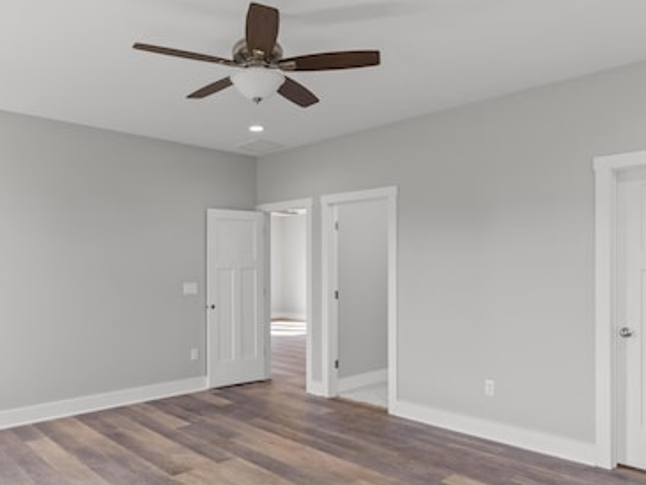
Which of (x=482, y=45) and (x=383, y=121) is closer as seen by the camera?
(x=482, y=45)

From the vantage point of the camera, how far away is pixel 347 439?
429 centimetres

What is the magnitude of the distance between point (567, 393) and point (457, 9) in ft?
9.16

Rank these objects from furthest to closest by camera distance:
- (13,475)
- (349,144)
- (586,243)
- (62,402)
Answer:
(349,144) > (62,402) > (586,243) > (13,475)

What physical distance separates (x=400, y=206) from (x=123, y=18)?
3.02m

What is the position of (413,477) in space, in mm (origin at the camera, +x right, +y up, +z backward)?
(595, -1584, -3544)

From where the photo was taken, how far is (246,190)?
647 cm

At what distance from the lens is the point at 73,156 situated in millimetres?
4903

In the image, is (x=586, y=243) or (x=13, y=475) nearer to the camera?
(x=13, y=475)

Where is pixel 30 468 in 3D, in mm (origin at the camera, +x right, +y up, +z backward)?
(-2060, -1591, -3450)

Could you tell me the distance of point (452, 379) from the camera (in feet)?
15.3

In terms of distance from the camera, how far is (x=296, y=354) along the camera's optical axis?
842 centimetres

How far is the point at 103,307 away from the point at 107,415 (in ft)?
3.44

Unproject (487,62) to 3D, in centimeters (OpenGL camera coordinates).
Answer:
(109, 120, -375)

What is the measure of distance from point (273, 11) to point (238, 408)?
3955mm

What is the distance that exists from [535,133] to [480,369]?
192 centimetres

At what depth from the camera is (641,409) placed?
3839mm

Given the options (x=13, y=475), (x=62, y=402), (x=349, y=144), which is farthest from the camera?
(x=349, y=144)

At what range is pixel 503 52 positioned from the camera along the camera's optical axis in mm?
3579

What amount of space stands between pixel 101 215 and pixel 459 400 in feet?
12.4

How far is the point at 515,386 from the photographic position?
4.27m

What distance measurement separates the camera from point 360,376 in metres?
6.17
